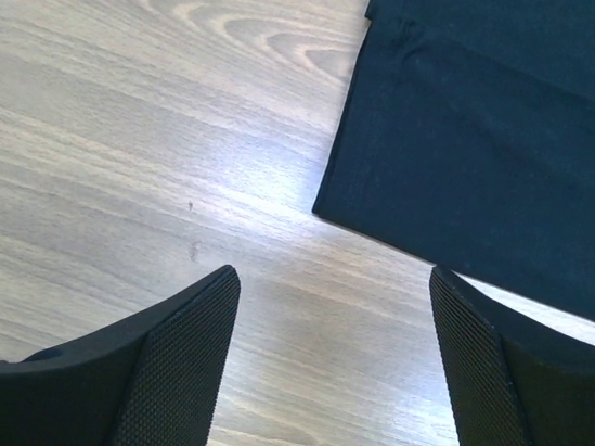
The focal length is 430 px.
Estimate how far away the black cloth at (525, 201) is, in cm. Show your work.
Actual span ≈ 13.9 cm
Edge pixels: (501, 286), (563, 69)
Span in pixels = √((563 - 501)² + (286 - 69)²) = 226 px
Distance = focal length · actual span / span in pixels = 430 · 13.9 / 226 = 26.4 cm
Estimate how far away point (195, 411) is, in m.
0.110
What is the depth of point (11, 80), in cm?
23.9
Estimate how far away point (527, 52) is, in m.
0.258
